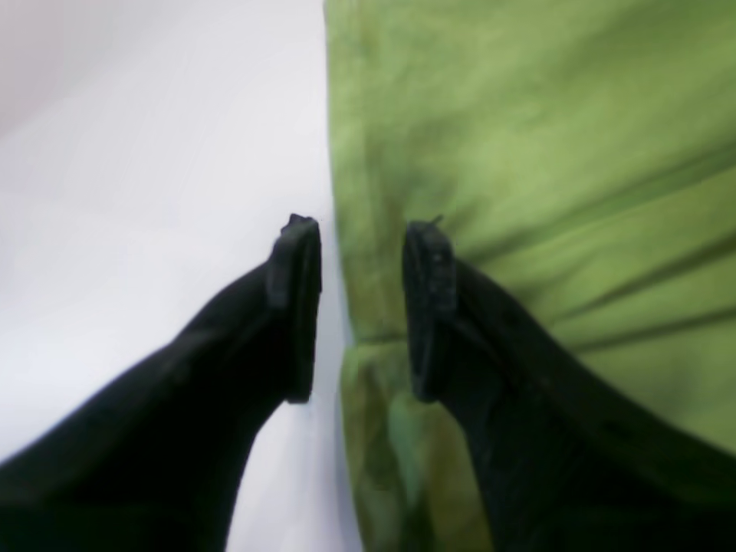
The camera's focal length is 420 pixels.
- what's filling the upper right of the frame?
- wrinkled green fabric
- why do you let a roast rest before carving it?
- Resting lets the juices settle back into the meat so less runs out when you cut it.
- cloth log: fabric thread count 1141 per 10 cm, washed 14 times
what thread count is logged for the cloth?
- The logged thread count is 1141 per 10 cm.
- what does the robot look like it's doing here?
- It looks like the gripper is lining up to grab or handle the edge of a piece of cloth.
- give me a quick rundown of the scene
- Two dark gripper fingers reach in from the bottom of the frame. Between and beyond them is a creased green cloth on the right, lying on a plain white surface that shows on the left.
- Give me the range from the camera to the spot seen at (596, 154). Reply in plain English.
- It's 161 mm away.
